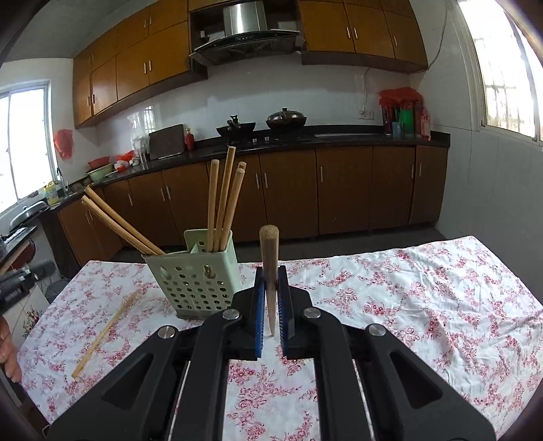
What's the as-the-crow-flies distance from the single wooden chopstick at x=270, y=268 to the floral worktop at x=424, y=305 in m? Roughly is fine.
0.3 metres
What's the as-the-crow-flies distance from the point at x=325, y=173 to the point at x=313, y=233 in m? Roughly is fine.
0.5 metres
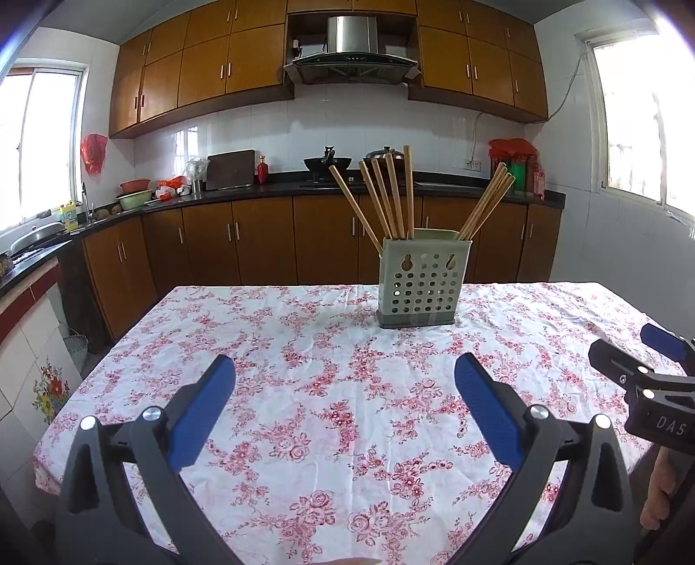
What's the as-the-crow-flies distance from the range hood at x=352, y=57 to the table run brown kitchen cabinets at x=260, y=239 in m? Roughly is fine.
1.3 metres
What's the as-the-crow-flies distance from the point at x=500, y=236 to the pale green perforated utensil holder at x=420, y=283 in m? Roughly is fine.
1.5 metres
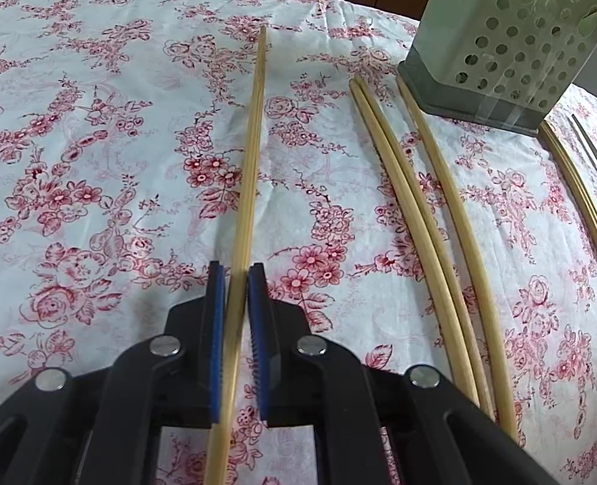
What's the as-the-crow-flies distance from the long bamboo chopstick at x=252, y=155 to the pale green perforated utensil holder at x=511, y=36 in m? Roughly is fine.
0.2 metres
